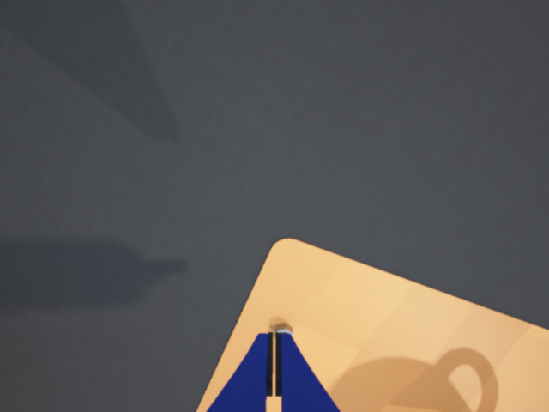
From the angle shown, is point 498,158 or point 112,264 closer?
point 498,158

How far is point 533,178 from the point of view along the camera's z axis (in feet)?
0.521

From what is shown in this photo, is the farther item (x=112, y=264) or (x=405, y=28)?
(x=112, y=264)

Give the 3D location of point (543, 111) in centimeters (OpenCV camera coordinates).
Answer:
(12.2, -4.3, 14.6)

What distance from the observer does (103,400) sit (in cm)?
21.7

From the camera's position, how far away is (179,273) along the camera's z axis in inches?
7.03

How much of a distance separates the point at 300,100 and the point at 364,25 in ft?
0.127

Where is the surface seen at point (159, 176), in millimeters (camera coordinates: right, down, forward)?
(-56, -14, 157)

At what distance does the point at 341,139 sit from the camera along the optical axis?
0.151 meters

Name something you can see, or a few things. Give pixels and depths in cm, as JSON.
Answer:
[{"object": "nut", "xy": [284, 329], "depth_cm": 18.7}]

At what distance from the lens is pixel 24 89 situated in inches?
5.56

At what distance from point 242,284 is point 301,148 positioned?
0.083 meters

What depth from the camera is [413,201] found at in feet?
0.535

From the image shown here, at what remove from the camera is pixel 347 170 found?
0.156 metres

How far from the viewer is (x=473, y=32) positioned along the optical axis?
13.4 cm

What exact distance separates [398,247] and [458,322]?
6.6 centimetres

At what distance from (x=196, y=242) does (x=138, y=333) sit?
0.074 meters

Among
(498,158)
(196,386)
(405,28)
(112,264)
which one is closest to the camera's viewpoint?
(405,28)
